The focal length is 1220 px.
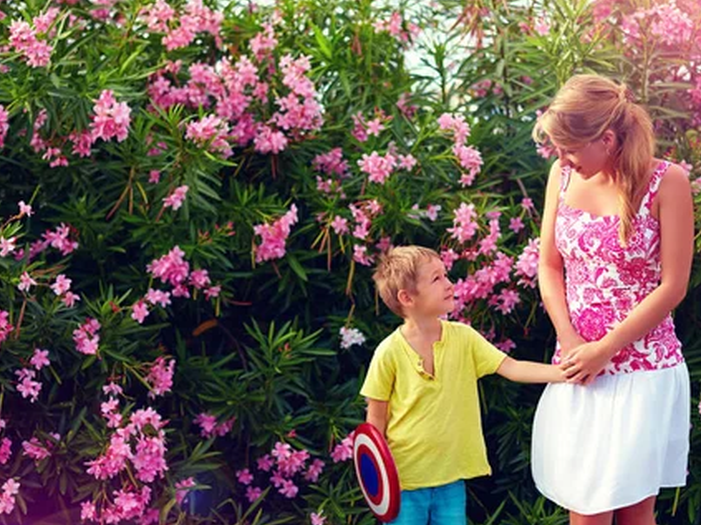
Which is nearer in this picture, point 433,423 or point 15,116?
point 433,423

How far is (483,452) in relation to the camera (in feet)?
11.3

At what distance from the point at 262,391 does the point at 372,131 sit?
1037mm

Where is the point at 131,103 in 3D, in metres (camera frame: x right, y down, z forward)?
(-0.77, -0.56, 4.36)

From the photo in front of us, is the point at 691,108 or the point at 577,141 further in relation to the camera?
the point at 691,108

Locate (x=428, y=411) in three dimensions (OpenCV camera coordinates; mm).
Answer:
(215, 412, 3369)

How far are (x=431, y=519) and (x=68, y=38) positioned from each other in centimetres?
231

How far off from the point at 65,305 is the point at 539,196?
1.78 m

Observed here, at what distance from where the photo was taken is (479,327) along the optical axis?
4.29 metres

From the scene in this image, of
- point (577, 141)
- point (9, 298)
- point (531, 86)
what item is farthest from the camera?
point (531, 86)

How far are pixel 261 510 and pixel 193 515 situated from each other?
22cm

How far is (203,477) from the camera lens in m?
4.10

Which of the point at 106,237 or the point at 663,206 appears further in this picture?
the point at 106,237

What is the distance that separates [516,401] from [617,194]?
4.39ft

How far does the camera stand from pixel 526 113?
15.0 feet

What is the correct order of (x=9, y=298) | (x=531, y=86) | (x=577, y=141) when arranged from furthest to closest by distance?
(x=531, y=86) > (x=9, y=298) > (x=577, y=141)

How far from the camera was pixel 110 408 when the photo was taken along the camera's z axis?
385cm

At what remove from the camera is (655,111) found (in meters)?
4.58

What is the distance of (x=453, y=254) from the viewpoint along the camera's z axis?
4208mm

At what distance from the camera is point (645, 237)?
3.23m

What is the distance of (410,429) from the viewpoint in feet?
11.1

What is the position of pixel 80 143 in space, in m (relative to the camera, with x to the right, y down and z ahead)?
(-0.90, -0.40, 4.12)

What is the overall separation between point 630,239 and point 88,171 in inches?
75.9
